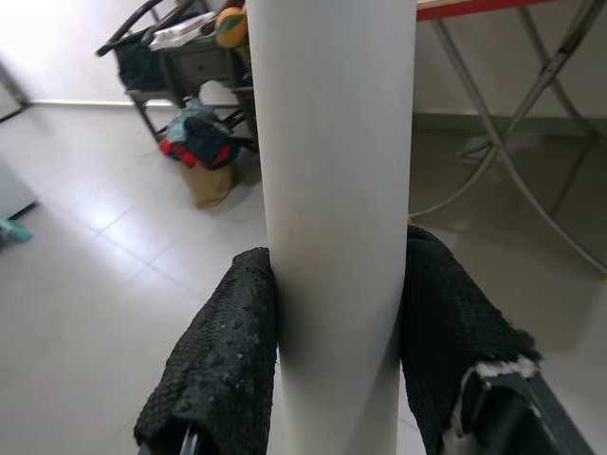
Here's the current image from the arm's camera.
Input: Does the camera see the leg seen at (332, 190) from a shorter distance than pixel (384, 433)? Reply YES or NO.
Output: YES
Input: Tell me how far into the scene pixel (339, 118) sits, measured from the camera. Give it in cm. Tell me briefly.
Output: Pixel (339, 118) appears at a camera distance of 6.5 centimetres.
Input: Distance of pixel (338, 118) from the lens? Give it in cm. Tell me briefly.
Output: Looking through the camera, pixel (338, 118) is about 6.5 centimetres away.
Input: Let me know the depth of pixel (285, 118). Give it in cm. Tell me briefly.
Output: Relative to the camera, pixel (285, 118) sits at a depth of 6.7 centimetres.
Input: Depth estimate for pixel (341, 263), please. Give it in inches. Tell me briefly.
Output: Pixel (341, 263) has a depth from the camera of 2.9 inches.
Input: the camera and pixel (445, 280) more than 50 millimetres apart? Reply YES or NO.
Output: YES
